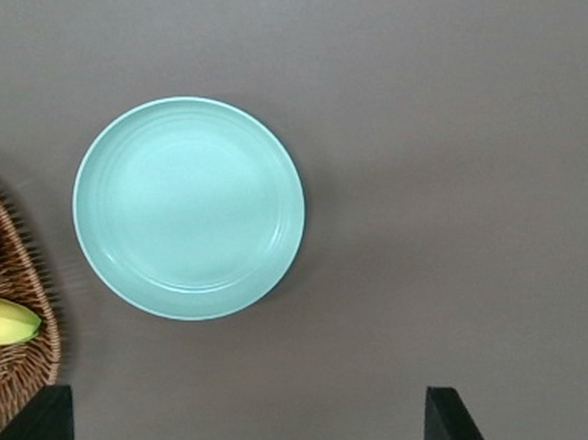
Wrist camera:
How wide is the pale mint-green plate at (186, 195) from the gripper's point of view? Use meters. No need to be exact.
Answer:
I'd say 0.20 meters.
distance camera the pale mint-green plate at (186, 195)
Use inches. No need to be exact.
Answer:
Depth: 21 inches.
